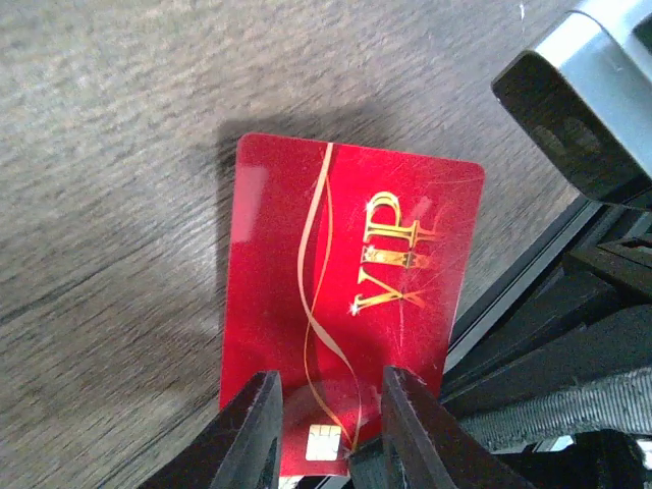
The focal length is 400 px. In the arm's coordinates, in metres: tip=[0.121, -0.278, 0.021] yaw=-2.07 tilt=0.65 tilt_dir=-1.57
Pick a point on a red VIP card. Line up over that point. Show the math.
Red VIP card: pixel (351, 234)
Where the gripper would land: (328, 390)
Gap right in the picture ≈ 0.004 m
Gap up in the picture ≈ 0.039 m
Picture right, in the arm's axes = (cos(yaw), sin(yaw)) = (cos(-2.07), sin(-2.07)) = (-0.479, -0.878)
Picture up, in the arm's axes = (-sin(yaw), cos(yaw)) = (0.878, -0.479)
Move = gap right × picture right + gap up × picture up = 0.004 × (-0.479, -0.878) + 0.039 × (0.878, -0.479) = (0.032, -0.022) m
Target = tip + move = (0.121, -0.278) + (0.032, -0.022) = (0.153, -0.300) m
Length of the move = √(0.032² + (-0.022)²) = 0.039 m
Lined up already (within 0.02 m)? 0.039 ≥ 0.02, so no
